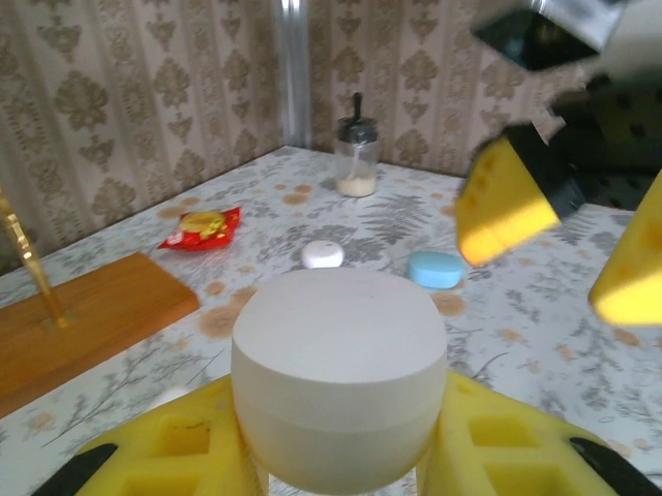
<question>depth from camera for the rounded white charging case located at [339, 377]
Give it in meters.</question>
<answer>0.056 meters</answer>
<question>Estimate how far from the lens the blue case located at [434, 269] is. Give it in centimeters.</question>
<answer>41.7 centimeters</answer>
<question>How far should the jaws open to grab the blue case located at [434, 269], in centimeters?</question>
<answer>5.7 centimeters</answer>
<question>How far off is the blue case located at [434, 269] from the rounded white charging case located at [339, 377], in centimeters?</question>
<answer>37.5 centimeters</answer>
